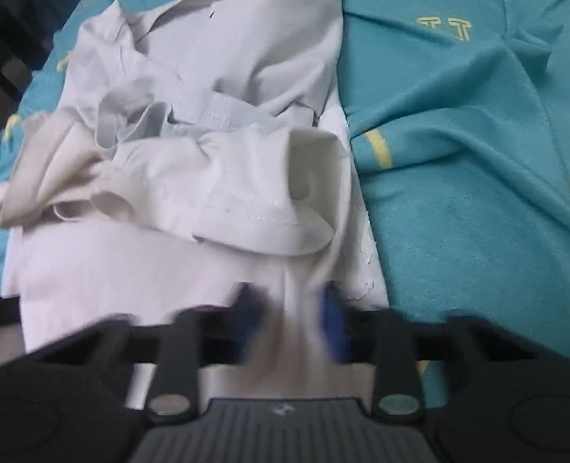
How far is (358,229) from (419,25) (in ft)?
0.56

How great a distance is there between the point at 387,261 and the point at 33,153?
21.2 centimetres

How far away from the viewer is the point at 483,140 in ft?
0.60

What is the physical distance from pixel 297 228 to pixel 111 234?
103mm

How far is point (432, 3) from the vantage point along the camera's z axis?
26.0 cm

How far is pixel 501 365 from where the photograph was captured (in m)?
0.06

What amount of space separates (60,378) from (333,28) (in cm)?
26.3

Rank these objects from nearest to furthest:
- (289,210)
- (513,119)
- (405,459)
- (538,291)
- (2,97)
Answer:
(405,459)
(289,210)
(538,291)
(513,119)
(2,97)

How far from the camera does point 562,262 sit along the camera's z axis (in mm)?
170

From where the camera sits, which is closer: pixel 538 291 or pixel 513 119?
pixel 538 291

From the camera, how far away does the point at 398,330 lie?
86mm

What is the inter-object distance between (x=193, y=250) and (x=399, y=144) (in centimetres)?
11.6

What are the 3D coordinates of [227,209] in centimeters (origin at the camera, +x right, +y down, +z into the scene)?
(-2.1, -0.8, 14.6)

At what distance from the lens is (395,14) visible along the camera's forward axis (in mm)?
259

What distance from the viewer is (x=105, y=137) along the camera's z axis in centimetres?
20.8

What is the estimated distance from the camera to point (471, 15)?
0.25 m

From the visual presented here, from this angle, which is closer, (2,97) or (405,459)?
(405,459)

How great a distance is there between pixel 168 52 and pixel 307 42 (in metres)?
0.13

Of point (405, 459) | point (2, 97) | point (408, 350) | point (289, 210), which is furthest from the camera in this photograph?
point (2, 97)

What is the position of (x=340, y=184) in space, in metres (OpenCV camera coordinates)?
(0.024, -0.020, 0.166)

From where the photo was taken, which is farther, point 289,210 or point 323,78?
point 323,78

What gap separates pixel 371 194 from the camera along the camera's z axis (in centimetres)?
20.4

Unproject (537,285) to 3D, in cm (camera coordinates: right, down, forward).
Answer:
(12.8, 3.0, 17.1)
